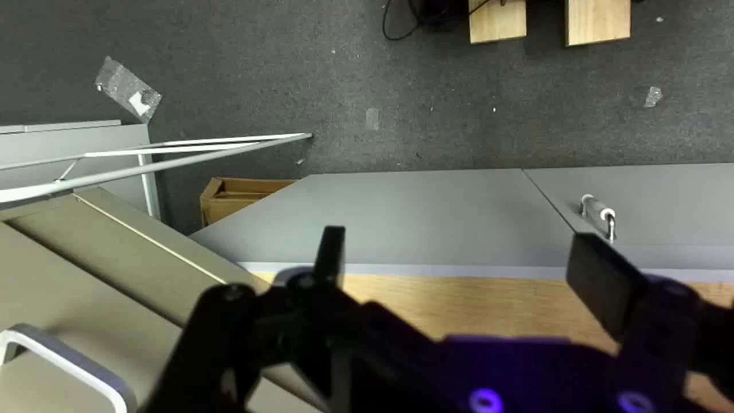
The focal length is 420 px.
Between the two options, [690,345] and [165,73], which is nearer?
[690,345]

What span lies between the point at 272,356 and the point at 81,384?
7.66 inches

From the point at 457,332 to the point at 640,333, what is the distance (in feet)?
1.08

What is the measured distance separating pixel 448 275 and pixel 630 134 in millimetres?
995

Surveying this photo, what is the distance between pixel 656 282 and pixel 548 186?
32.29 inches

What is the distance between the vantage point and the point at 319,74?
1.30 meters

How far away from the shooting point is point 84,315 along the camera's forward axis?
11.00 inches

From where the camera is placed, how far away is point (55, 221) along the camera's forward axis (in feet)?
1.17

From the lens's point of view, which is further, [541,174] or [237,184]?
[237,184]

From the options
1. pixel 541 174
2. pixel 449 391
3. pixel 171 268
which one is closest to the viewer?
pixel 449 391

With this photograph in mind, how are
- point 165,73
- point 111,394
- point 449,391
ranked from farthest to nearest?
point 165,73
point 111,394
point 449,391

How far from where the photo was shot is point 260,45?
1.33 metres

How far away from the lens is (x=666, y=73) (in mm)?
1076

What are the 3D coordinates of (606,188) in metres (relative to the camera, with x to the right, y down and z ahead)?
(0.468, -0.038, 0.829)

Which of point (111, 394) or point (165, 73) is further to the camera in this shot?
point (165, 73)

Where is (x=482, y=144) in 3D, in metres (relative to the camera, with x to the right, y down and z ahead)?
(0.329, -0.185, 1.225)

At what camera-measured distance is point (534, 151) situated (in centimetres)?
119.4

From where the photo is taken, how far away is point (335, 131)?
4.361ft

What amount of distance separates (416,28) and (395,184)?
0.51 meters

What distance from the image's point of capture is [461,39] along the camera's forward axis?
1175mm

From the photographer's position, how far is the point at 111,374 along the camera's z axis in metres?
0.23

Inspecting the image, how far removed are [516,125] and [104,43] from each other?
141.5cm

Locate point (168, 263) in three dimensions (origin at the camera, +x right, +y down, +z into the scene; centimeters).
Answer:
(-17.2, 4.8, 36.1)
